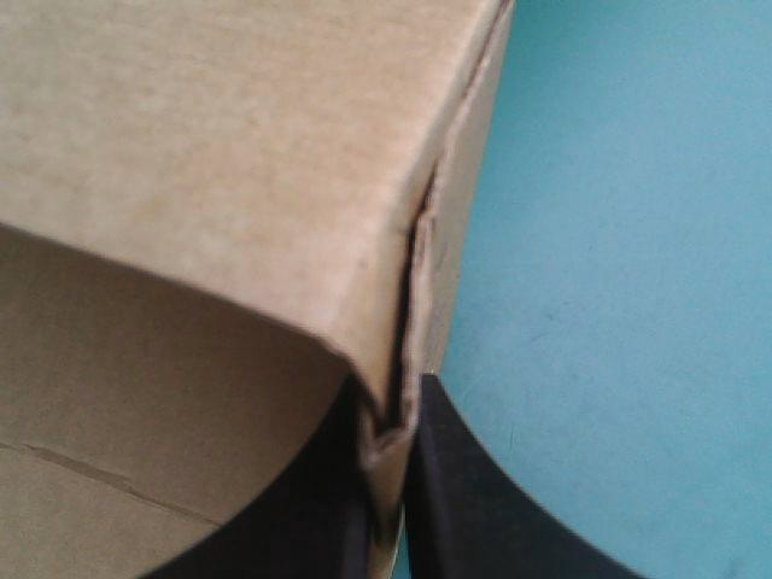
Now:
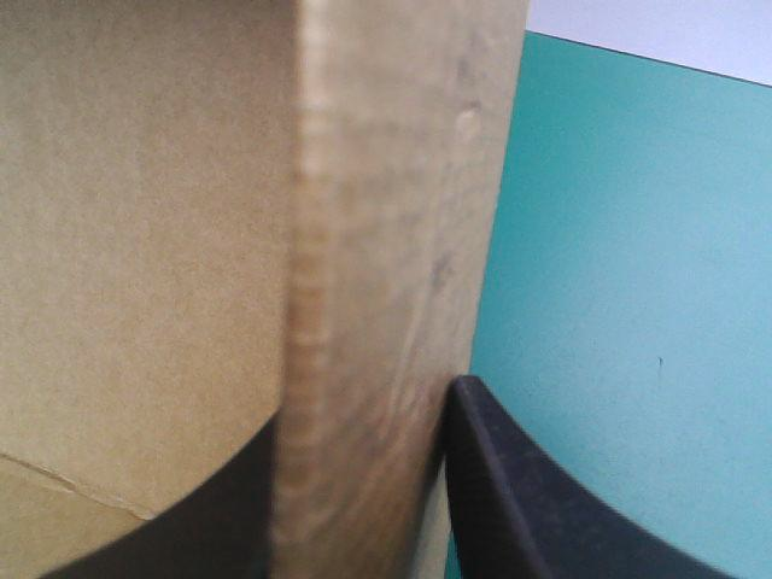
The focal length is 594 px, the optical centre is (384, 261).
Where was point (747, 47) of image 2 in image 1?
out of view
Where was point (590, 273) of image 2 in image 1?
[712, 140]
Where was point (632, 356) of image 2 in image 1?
[764, 253]
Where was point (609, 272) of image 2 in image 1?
[738, 142]
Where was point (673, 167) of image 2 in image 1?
out of view
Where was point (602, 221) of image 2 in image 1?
[731, 76]
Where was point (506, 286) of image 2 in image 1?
[597, 142]
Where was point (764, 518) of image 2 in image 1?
out of view
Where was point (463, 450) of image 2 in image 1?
on the gripper
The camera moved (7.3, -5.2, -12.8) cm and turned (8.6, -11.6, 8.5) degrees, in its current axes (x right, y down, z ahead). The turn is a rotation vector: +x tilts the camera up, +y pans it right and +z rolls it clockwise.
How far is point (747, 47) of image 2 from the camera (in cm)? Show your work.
Same point in image 1: out of view, so can't triangulate
Depth: about 42.8 cm
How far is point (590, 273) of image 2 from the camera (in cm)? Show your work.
Same point in image 1: (712, 140)
Lens distortion: small
With the camera's turn undone = (712, 140) rotated by (-8.6, 11.6, -8.5) degrees = (860, 158)
Disparity in x = 860 - 590 = 270 px
Pixels from centre = 860 - 384 = 476 px
Depth = (focal length * move right - pixels from centre * move ahead) / disparity = (594 * 7.3 - 476 * (-12.8)) / 270 = (4336.2 - (-6092.8)) / 270 = 10429 / 270 = 38.6 cm
